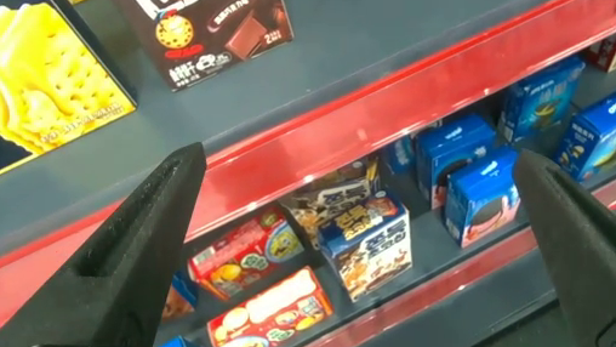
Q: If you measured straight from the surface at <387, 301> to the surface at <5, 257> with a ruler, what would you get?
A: Approx. 17.8 inches
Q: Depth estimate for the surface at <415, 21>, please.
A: Approx. 10.1 inches
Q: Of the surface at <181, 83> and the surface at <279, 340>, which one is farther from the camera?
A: The surface at <279, 340>
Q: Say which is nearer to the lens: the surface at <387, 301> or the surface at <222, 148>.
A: The surface at <222, 148>
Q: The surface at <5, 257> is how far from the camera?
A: Approx. 9.2 inches
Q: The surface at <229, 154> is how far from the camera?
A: Approx. 9.2 inches
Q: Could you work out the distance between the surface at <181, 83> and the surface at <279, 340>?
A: Approx. 15.6 inches
